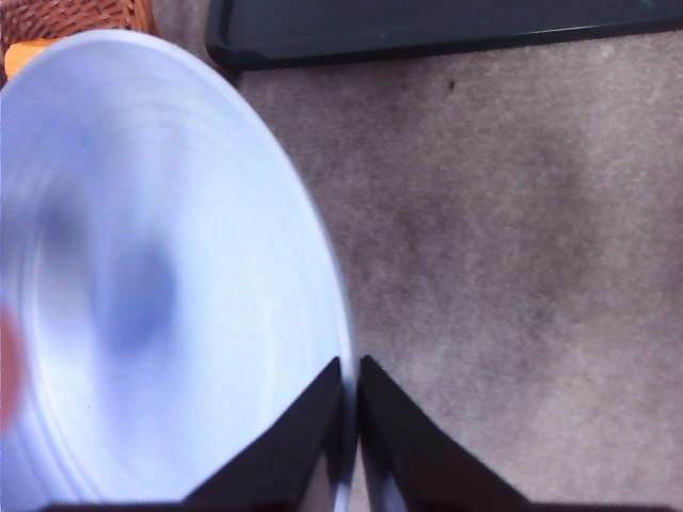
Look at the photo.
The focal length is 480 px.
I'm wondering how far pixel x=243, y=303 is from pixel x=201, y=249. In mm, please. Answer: 24 mm.
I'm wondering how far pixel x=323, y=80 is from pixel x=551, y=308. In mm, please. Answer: 160 mm.
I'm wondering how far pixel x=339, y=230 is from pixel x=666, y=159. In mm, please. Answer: 136 mm.
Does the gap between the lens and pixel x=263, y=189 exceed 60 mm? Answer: Yes.
